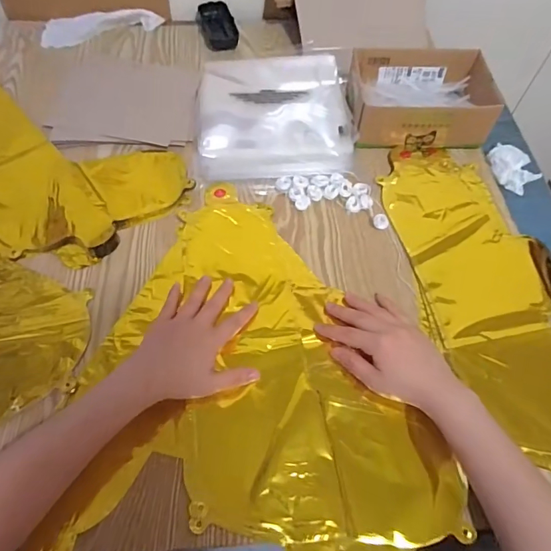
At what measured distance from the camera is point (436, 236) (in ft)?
1.782

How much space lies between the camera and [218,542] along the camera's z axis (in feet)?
1.208

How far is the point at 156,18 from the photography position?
0.740 metres

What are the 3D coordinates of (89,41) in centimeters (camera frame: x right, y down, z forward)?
(-31.5, -39.5, 72.1)

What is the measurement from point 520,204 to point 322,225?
284 mm

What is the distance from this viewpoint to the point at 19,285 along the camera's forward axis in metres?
0.487

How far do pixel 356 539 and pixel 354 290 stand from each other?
0.251 meters

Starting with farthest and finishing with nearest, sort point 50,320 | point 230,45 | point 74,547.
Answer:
point 230,45, point 50,320, point 74,547

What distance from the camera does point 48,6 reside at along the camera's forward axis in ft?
2.479

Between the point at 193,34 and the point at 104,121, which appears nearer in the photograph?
the point at 104,121

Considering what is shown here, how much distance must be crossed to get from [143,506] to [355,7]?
909 mm

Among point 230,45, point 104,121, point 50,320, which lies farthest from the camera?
point 230,45

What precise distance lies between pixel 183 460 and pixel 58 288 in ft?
0.812

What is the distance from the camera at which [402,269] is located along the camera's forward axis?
522 mm

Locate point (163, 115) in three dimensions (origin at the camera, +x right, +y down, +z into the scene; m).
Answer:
(-0.167, -0.237, 0.638)

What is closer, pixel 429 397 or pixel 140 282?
pixel 429 397

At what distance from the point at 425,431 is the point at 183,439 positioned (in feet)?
0.766

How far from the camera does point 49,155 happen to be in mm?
583

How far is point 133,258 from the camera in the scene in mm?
515

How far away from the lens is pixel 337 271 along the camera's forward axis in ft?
1.693

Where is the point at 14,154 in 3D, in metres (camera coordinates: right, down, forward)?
(-0.362, -0.167, 0.582)

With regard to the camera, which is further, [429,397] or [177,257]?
[177,257]

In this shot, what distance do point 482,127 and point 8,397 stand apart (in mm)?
657
